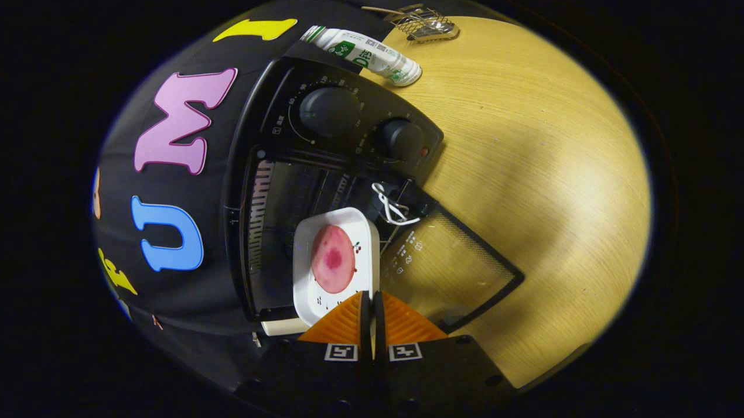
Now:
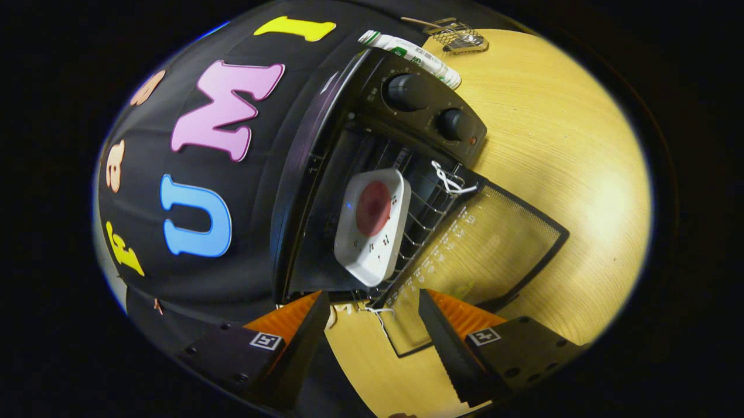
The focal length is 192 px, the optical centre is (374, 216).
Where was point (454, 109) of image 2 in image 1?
[396, 120]
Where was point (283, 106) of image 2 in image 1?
[238, 111]
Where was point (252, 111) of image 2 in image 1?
[206, 121]
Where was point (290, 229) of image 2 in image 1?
[235, 271]
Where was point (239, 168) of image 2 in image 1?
[200, 180]
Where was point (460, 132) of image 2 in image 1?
[400, 151]
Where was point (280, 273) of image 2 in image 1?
[241, 302]
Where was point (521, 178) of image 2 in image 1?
[482, 193]
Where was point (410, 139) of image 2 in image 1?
[338, 167]
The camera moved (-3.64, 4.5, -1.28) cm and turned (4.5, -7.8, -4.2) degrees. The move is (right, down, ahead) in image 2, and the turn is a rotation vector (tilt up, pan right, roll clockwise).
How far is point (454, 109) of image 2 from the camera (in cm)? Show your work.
In image 1: (396, 120)
Lens distortion: too large to triangulate
Depth by eye ≈ 14.6 cm
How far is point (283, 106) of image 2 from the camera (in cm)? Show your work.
In image 1: (238, 111)
Lens distortion: too large to triangulate
Depth by eye ≈ 43.0 cm
